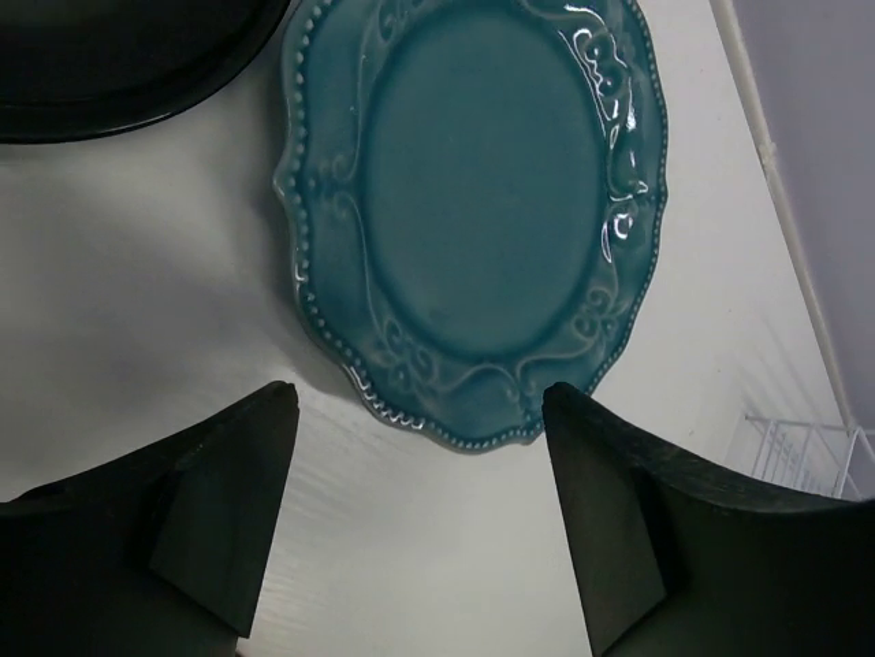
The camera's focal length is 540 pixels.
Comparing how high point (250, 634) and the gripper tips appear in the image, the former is lower.
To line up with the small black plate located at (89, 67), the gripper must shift left.
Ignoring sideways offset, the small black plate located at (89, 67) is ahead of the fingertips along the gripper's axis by 4 centimetres.
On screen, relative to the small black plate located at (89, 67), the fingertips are lower.
